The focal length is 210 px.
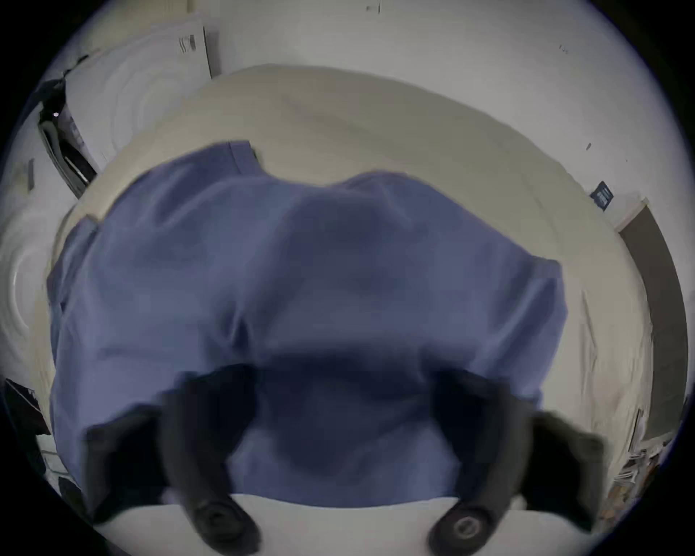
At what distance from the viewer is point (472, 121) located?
34.2 cm

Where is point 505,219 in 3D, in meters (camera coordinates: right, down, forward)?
(0.158, -0.060, 0.161)

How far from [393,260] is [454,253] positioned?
0.189ft

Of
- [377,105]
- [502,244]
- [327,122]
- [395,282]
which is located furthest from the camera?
[377,105]

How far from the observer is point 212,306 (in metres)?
0.137

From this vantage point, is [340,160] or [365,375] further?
[340,160]

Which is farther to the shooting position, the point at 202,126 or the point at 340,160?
the point at 202,126

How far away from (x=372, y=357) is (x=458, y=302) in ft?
0.266

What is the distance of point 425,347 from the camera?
13.0 centimetres

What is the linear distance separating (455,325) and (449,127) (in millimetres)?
333

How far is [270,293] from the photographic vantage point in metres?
0.136

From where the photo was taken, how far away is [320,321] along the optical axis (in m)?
0.131

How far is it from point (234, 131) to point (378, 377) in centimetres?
31.4

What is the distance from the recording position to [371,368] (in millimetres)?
128

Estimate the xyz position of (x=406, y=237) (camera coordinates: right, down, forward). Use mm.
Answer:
(48, -34, 161)

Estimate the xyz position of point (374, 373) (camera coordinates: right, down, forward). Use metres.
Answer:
(0.018, 0.064, 0.127)

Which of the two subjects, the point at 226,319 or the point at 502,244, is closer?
the point at 226,319

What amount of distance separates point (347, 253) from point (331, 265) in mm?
15

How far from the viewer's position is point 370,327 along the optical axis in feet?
0.432

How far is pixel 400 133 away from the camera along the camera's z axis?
0.212 meters

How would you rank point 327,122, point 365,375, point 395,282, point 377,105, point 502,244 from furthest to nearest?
1. point 377,105
2. point 327,122
3. point 502,244
4. point 395,282
5. point 365,375

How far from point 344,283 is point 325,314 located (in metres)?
0.026

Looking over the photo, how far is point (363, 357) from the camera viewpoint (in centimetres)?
12.7
